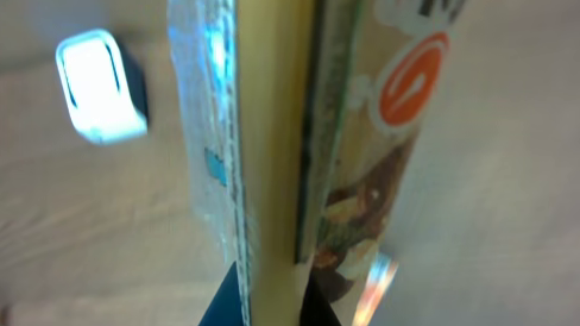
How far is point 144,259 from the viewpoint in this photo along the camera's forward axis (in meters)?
0.502

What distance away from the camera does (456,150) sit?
473 mm

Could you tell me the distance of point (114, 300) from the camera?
49.5 centimetres

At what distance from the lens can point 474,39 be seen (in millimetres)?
502

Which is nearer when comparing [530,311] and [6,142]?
[530,311]

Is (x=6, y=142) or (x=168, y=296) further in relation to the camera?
(x=6, y=142)

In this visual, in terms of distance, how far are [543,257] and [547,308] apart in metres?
0.052

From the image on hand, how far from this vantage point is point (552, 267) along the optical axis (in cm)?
42.7

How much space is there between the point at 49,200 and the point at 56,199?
0.46 inches

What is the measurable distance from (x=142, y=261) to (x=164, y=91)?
0.792 ft

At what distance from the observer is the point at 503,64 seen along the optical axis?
489mm

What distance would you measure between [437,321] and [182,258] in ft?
1.013

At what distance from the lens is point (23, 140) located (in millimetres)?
579

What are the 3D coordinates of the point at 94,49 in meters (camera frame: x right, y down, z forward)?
(-0.257, -0.149, 0.488)

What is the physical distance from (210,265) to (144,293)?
0.307ft

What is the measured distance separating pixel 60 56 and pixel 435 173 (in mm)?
507

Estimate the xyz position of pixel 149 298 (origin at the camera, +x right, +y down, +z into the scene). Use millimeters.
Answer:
(-178, 170, 489)

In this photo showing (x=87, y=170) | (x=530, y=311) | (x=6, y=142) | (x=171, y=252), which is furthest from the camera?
(x=6, y=142)

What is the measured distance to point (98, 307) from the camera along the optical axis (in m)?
0.496

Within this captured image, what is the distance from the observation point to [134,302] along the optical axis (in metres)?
0.491

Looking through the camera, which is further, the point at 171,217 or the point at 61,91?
the point at 61,91

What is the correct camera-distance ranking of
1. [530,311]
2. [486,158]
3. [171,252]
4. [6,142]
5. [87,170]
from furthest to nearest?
1. [6,142]
2. [87,170]
3. [171,252]
4. [486,158]
5. [530,311]

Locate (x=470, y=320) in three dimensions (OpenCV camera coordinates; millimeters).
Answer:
(193, 169, 428)
